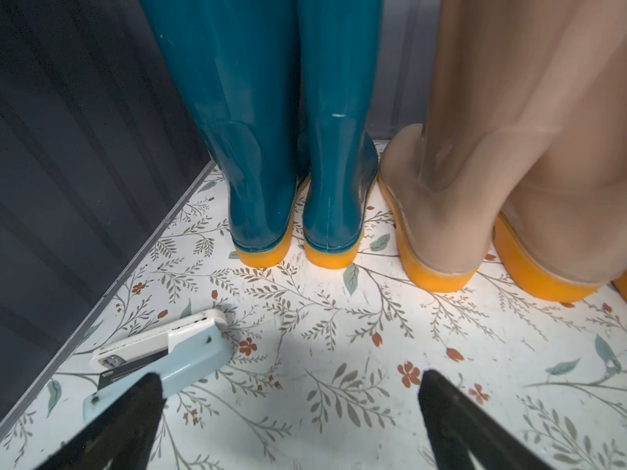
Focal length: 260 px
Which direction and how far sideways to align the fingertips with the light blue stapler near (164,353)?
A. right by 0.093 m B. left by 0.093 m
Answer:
B. left by 0.093 m
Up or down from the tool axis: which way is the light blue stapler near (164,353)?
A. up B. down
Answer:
B. down
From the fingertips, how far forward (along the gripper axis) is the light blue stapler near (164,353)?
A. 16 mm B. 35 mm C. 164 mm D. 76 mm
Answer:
D. 76 mm
